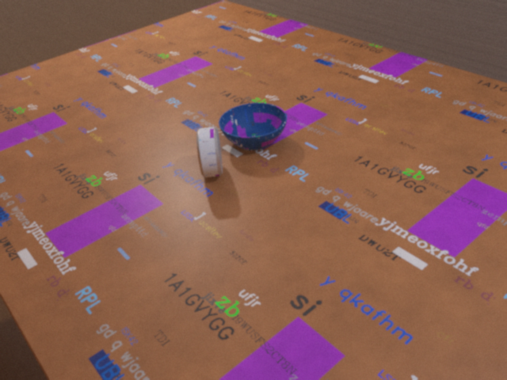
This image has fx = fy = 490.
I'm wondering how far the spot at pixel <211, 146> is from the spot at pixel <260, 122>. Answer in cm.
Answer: 19.5
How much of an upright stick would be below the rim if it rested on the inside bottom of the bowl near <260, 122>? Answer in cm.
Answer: 4.5
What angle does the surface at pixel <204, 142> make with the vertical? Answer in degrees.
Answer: 58
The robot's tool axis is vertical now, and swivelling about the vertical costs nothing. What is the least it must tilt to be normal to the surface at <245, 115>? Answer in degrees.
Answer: 59
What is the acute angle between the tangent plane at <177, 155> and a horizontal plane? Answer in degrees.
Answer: 0
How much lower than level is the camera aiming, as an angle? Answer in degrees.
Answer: 38
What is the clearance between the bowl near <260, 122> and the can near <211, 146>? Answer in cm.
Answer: 1.8
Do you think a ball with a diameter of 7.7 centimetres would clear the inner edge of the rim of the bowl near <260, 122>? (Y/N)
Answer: Y.
